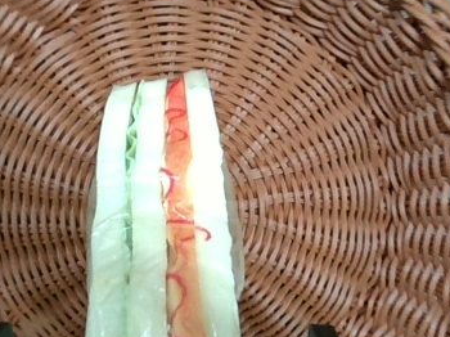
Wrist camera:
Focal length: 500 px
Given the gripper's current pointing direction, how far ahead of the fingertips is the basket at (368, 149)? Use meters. 0.102
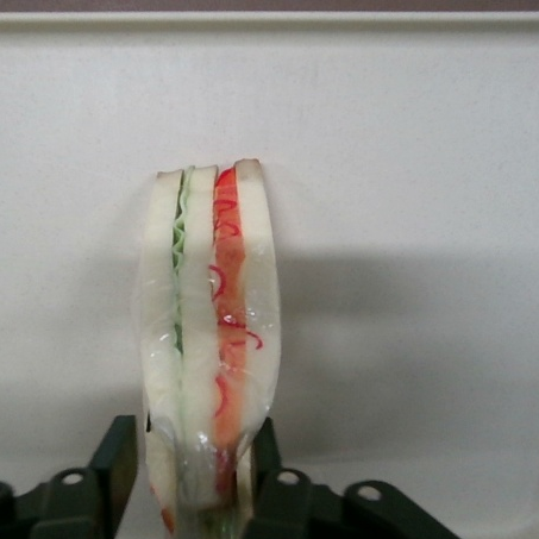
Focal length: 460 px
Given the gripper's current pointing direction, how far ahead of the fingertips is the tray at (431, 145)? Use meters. 0.060
